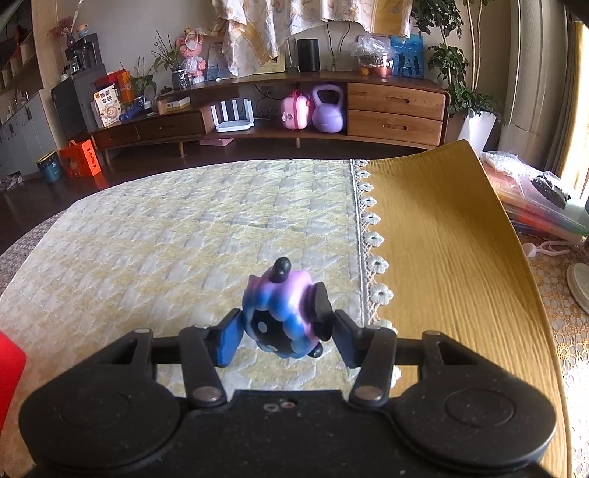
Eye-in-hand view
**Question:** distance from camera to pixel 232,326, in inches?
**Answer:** It's about 4.4 inches away.

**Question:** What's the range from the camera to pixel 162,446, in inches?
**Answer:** Somewhere near 1.5 inches.

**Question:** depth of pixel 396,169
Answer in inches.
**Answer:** 14.3 inches or so.

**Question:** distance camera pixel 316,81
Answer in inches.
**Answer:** I'd estimate 49.3 inches.

